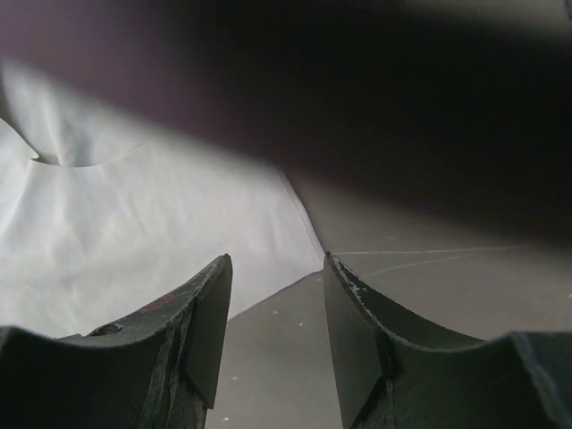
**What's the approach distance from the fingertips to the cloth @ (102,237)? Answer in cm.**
Around 4.1 centimetres forward.

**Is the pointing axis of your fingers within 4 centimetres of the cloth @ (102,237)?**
No

